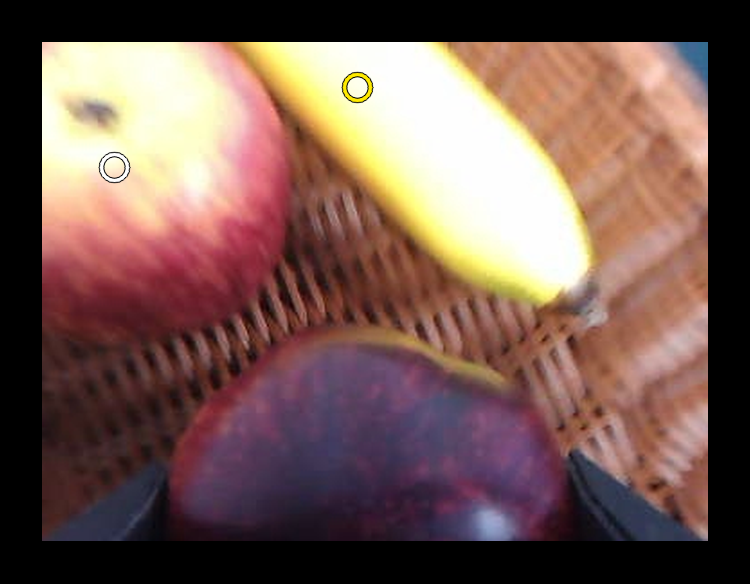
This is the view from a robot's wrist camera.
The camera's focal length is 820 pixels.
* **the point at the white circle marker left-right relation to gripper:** left
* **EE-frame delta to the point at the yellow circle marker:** left: 0.4 cm, up: 4.7 cm, forward: 9.2 cm
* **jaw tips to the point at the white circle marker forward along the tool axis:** 4.6 cm
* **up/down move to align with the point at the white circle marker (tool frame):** up: 3.8 cm
